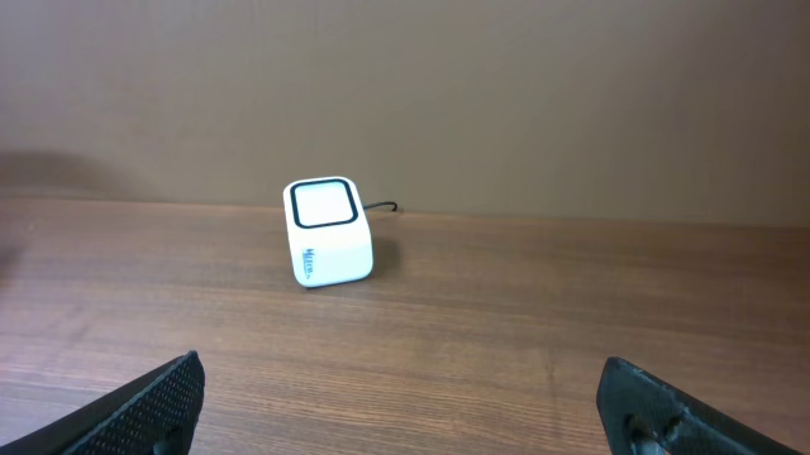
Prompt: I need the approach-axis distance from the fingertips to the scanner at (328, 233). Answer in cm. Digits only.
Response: 33.4

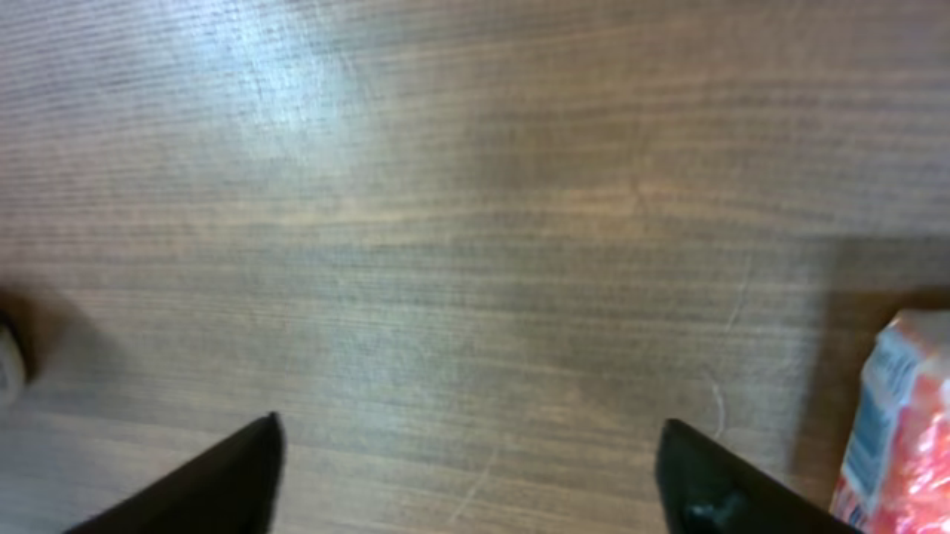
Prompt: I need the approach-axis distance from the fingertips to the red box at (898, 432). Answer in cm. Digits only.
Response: 0.8

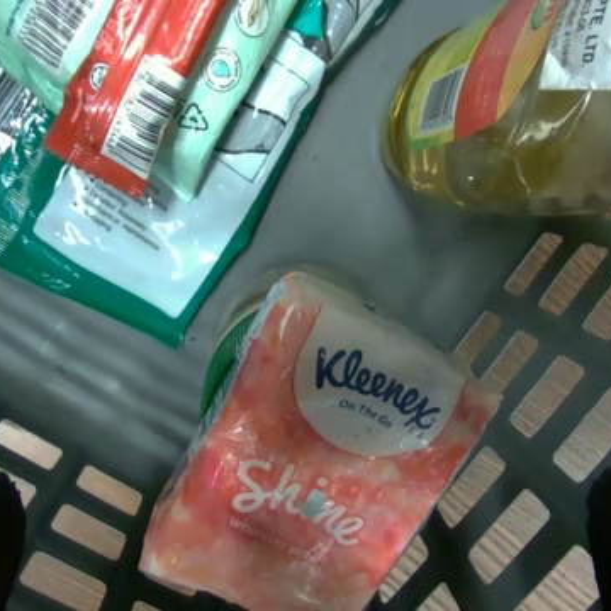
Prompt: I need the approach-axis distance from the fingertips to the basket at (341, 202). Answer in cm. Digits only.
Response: 13.9

